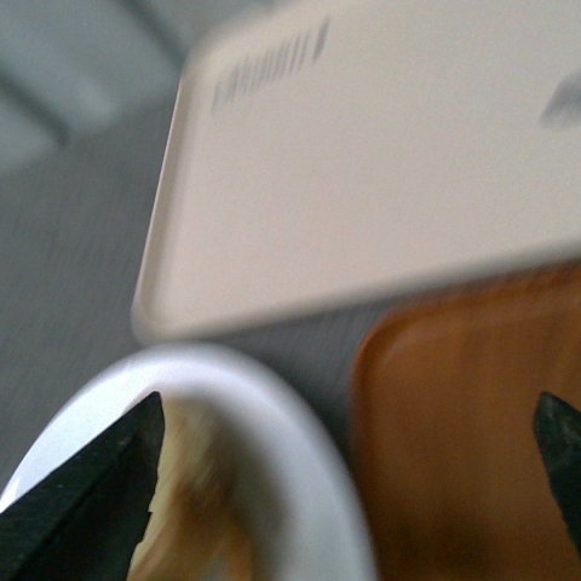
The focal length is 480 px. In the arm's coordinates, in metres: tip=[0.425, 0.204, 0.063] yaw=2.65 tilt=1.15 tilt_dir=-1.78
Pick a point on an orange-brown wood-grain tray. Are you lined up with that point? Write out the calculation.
Orange-brown wood-grain tray: at (452, 372)
Where the gripper would land, going straight down: (464, 482)
Error right in the image ~ 0.003 m
Error up in the image ~ 0.041 m
Image right, in the arm's axes = (cos(yaw), sin(yaw)) = (cos(2.65), sin(2.65)) = (-0.882, 0.472)
Image up, in the arm's axes = (-sin(yaw), cos(yaw)) = (-0.472, -0.882)
Move = error right * image right + error up * image up = 0.003 * (-0.882, 0.472) + 0.041 * (-0.472, -0.882) = (-0.022, -0.035) m
New position = tip + move = (0.425, 0.204) + (-0.022, -0.035) = (0.403, 0.169) m
Distance to move = sqrt((-0.022)**2 + (-0.035)**2) = 0.041 m
Lined up (within 0.02 m)? 0.041 >= 0.02, so no
